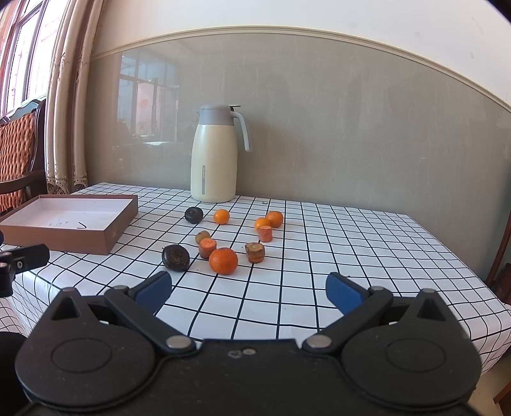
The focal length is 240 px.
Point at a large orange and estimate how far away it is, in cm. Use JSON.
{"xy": [222, 260], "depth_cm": 33.4}
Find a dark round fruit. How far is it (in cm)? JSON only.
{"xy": [174, 256], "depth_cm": 33.4}
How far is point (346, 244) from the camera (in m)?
0.463
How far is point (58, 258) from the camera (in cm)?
31.4
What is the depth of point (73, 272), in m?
0.291
